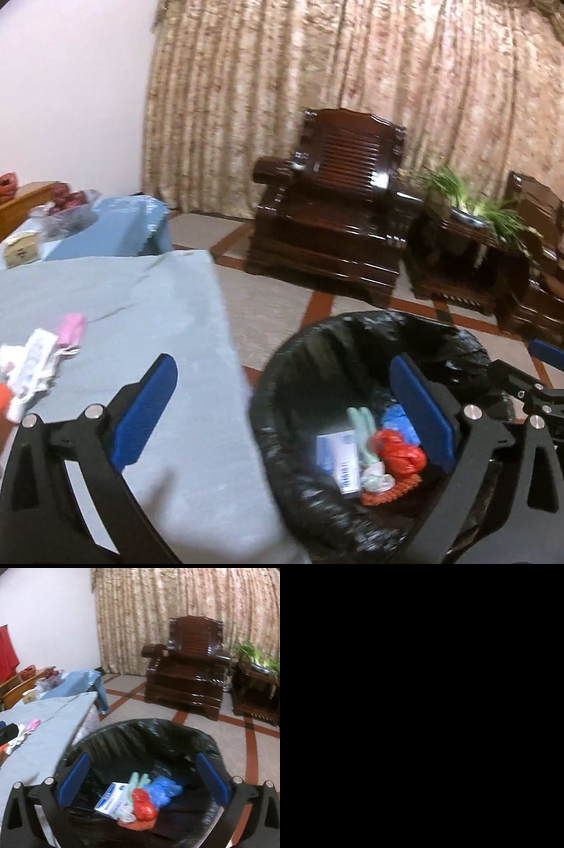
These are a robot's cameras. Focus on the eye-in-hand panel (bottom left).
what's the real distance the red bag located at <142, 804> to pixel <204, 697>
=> 105.5 cm
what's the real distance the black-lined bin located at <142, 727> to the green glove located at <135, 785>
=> 15.3 cm
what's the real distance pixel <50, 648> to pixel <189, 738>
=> 227.0 cm
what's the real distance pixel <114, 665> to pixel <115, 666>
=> 2.8 cm
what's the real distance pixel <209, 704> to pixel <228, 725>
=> 27.8 cm
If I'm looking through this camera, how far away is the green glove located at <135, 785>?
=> 29.8 cm
